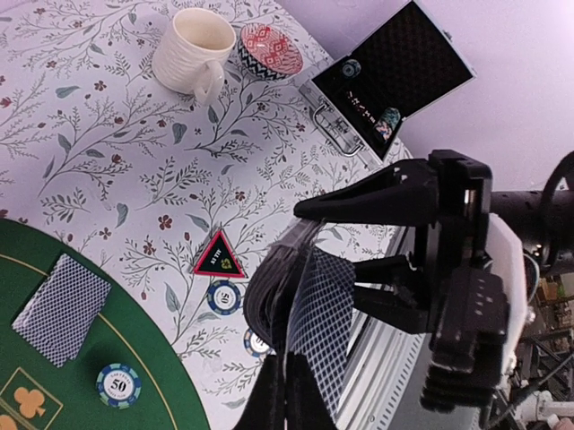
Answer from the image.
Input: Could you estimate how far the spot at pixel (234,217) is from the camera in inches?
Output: 14.6 inches
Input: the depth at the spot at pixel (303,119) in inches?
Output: 19.7 inches
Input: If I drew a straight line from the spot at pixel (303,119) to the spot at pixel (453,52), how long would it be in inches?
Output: 13.5 inches
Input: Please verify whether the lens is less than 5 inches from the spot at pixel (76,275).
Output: no
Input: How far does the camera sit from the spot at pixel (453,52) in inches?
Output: 19.1 inches
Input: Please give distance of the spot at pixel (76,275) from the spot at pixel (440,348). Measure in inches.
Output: 11.8 inches
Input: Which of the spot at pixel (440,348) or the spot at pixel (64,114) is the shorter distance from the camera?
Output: the spot at pixel (440,348)
